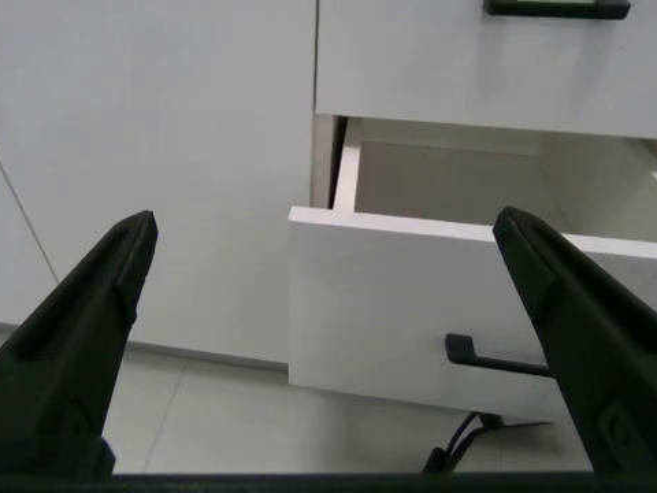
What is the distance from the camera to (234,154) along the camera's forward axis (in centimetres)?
46.8

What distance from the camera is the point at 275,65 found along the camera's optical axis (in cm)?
40.9

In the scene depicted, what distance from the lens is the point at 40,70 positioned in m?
0.431

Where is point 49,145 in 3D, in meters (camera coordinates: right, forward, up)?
(-0.314, 0.482, 0.113)

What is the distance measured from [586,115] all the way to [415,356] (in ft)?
0.863

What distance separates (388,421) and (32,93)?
655mm

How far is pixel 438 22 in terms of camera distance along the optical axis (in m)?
0.378

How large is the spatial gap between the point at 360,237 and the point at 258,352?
40.2 cm

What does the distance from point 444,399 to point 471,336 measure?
9.7 centimetres

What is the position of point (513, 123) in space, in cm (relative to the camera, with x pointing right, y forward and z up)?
(16.9, 42.2, 11.2)

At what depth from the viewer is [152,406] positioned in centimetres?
72.0

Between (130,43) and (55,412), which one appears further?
(130,43)

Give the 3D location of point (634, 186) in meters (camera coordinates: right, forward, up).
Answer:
(0.310, 0.477, 0.060)

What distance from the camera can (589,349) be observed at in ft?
0.306

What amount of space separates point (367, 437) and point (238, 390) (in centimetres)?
22.2

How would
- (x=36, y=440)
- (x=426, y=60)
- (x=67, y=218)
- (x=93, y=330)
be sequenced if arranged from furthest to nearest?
(x=67, y=218), (x=426, y=60), (x=93, y=330), (x=36, y=440)

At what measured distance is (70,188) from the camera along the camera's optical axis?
0.515m

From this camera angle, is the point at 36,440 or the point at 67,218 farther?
the point at 67,218

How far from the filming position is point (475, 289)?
333mm

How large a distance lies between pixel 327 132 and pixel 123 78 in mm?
208

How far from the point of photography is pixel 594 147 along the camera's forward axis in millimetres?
554

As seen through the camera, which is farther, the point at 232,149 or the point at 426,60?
the point at 232,149

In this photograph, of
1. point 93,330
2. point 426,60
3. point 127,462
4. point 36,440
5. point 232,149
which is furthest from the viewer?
point 127,462
